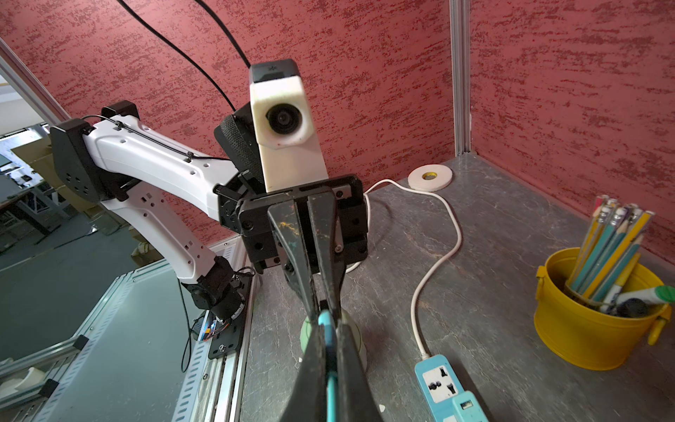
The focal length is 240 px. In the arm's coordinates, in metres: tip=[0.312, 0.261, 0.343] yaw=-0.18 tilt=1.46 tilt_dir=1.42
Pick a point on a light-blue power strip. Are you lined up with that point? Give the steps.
Light-blue power strip: at (439, 387)
Going straight down, the gripper lands: below the picture
Offset right in the picture: about 0.057 m
Offset up in the picture: about 0.092 m
Picture right, in the arm's axes = (cos(yaw), sin(yaw)) = (cos(-0.18), sin(-0.18)) = (0.984, -0.179)
Picture up, in the arm's axes = (-sin(yaw), cos(yaw)) = (0.179, 0.984)
Move = offset right * picture right + offset up * picture up = 0.057 * (0.984, -0.179) + 0.092 * (0.179, 0.984) = (0.073, 0.080) m
Goal = tip + move = (0.312, 0.261) + (0.073, 0.080) = (0.385, 0.341) m
Length of the move = sqrt(0.073^2 + 0.080^2) = 0.108 m
Lined up (within 0.02 m)? 0.108 >= 0.02, so no
